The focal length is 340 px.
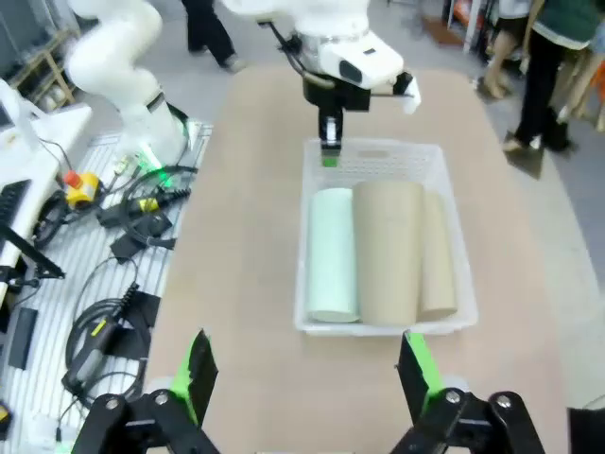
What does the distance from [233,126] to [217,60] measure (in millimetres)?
1884

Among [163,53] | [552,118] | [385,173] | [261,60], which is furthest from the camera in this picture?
[163,53]

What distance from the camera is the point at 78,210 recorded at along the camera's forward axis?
0.717 m

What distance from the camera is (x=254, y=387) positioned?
39.8 centimetres

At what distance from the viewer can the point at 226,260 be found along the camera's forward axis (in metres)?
0.495

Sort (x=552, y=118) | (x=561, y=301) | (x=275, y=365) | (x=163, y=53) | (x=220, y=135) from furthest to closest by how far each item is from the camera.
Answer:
(x=163, y=53) → (x=552, y=118) → (x=561, y=301) → (x=220, y=135) → (x=275, y=365)

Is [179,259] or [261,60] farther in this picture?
[261,60]

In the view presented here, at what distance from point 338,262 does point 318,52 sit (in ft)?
0.783

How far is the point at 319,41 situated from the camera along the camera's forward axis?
32.5cm

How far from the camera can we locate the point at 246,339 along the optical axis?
43.2 cm

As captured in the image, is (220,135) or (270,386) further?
(220,135)

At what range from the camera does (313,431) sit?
364mm

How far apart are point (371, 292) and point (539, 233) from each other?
1.514 m

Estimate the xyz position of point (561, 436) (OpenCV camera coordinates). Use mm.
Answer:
(349, 272, 314)

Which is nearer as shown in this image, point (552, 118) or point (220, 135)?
point (220, 135)

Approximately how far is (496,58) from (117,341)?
2.320 metres

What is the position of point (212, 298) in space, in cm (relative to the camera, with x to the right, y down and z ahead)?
(-13.2, 8.6, 46.5)

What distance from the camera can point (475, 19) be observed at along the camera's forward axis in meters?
1.966

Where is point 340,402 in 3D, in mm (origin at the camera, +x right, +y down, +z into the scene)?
(42, 200, 381)

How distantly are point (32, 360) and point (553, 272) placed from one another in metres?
1.914

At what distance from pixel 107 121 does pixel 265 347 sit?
2.295 m

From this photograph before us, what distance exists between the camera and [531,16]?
107.0cm

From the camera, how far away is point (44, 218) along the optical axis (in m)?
0.727
